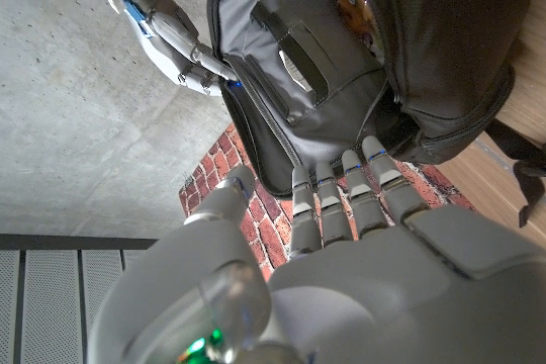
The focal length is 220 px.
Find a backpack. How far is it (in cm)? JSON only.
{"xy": [400, 95], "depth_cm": 16.9}
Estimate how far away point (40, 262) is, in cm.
107.3
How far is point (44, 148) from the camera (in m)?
0.863
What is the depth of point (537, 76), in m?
0.210
